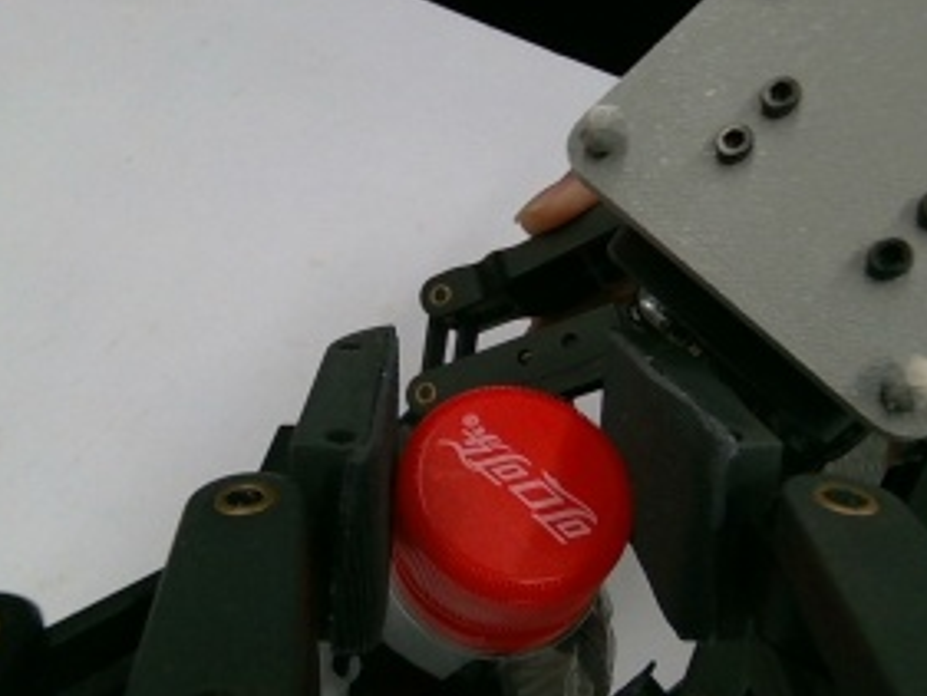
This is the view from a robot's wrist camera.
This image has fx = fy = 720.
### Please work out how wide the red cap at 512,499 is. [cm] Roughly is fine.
3 cm

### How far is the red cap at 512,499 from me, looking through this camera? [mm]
90 mm

